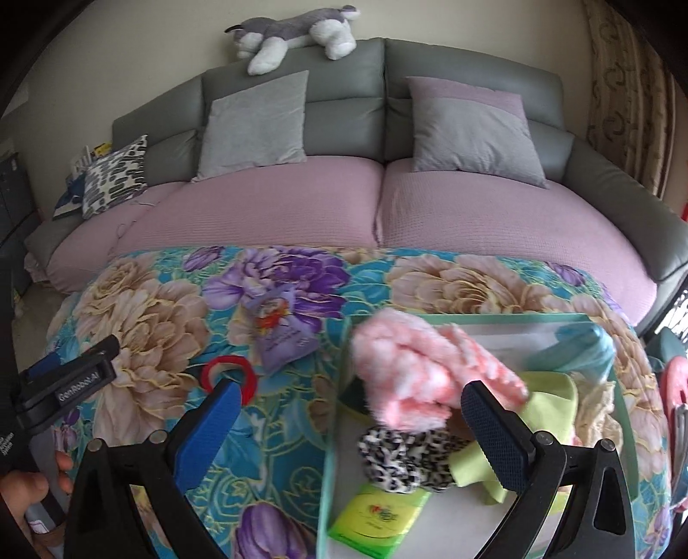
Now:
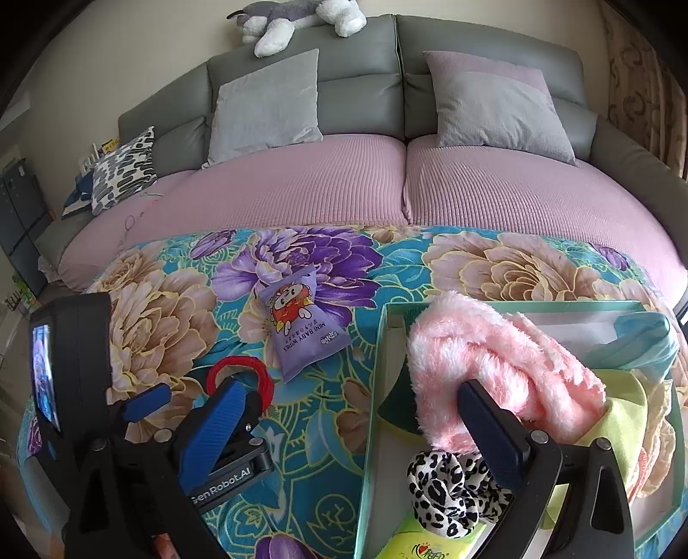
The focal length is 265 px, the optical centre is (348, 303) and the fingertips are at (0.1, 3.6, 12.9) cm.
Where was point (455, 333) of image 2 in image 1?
[385, 337]
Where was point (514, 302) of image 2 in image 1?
[460, 315]
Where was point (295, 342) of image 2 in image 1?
[275, 345]
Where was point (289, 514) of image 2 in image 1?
[269, 484]
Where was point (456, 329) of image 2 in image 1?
[386, 333]
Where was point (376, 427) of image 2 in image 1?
[338, 413]
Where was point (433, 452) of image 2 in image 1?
[378, 426]
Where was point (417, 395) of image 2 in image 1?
[363, 380]
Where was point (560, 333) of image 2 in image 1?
[503, 341]
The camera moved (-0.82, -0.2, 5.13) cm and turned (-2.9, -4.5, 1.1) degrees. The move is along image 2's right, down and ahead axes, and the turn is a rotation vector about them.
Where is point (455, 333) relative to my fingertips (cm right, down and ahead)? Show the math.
Match in image 1: (385, 337)
Lens distortion: too large to triangulate
Depth ≈ 11.3 cm
Right of the camera ≈ 4.8 cm
Down from the camera ≈ 1.4 cm
From the fingertips = (right, down, depth) − fingertips = (4.8, 1.4, 11.3) − (0.1, 3.6, 12.9) = (4.7, -2.2, -1.6) cm
If I closed now, would that point be between the fingertips? no
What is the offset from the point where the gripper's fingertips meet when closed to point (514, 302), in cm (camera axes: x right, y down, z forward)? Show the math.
Match in image 1: (460, 315)
Lens distortion: too large to triangulate
Depth ≈ 18.3 cm
Right of the camera ≈ 13.3 cm
Down from the camera ≈ -0.1 cm
From the fingertips = (right, down, depth) − fingertips = (13.3, -0.1, 18.3) − (0.1, 3.6, 12.9) = (13.2, -3.7, 5.4) cm
If I closed now, would that point be between the fingertips? no
